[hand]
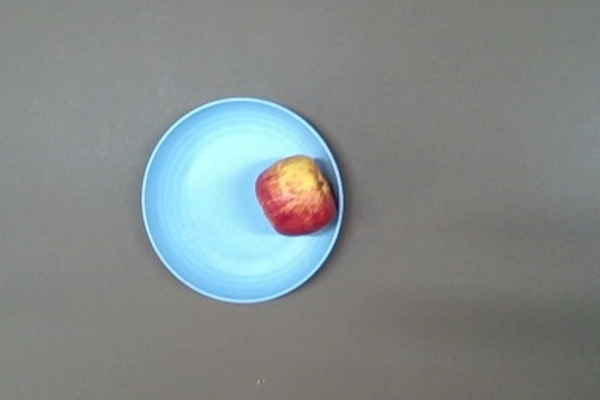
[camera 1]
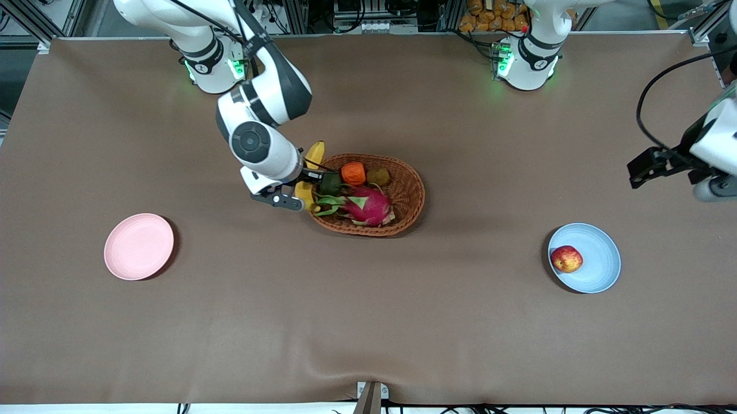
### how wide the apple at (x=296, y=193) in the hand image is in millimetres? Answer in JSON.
{"result_mm": 63}

